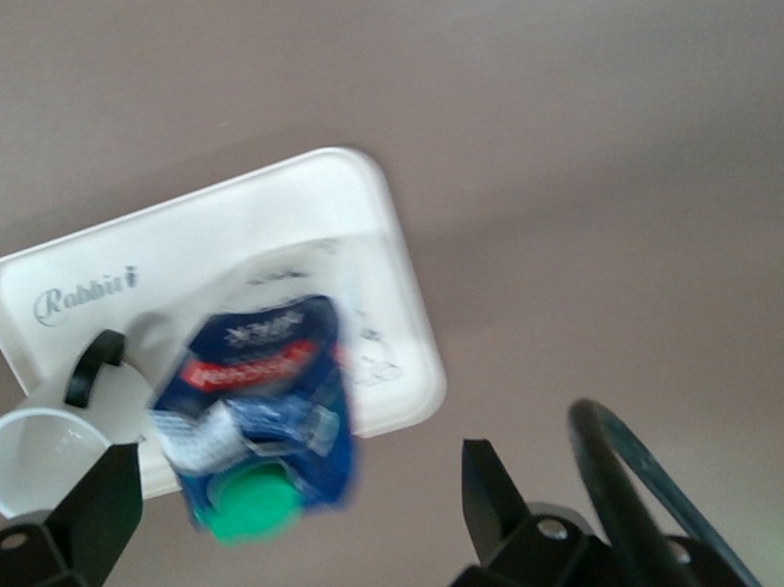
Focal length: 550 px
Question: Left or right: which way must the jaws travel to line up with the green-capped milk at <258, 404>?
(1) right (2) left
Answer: 2

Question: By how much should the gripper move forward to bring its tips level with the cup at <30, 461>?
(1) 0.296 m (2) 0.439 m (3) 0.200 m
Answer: 3

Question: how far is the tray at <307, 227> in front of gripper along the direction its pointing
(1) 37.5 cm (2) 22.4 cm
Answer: 2

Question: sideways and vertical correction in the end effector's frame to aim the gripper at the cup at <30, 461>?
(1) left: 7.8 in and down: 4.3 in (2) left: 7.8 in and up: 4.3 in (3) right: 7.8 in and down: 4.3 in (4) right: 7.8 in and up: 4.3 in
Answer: 1

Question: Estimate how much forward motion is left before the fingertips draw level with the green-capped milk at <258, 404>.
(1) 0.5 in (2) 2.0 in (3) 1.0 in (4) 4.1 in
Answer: 2

